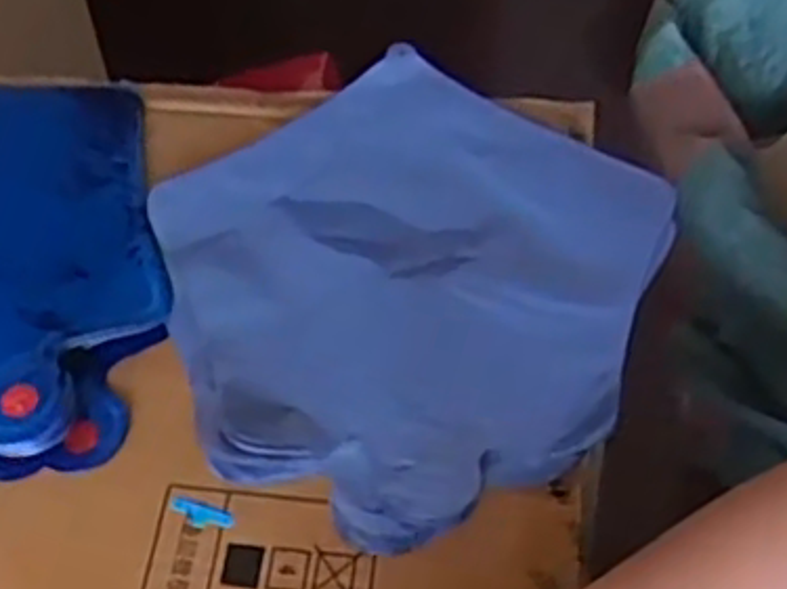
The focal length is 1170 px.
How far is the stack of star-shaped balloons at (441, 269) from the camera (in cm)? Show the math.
Opposite edges: (152, 232), (673, 232)
True size ≈ 23.6 cm
Apparent size = 673 - 152 = 521 px
Depth = focal length × true size / apparent size = 1170 × 23.6 / 521 = 53.0 cm
